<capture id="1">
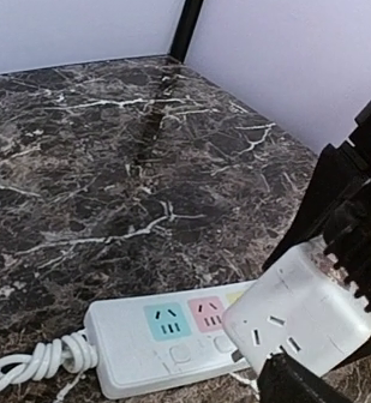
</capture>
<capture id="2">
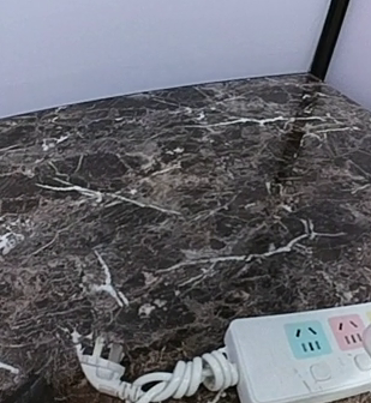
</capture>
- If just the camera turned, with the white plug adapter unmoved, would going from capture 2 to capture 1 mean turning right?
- yes
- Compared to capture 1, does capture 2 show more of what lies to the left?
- yes
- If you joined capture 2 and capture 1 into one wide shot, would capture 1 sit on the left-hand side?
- no
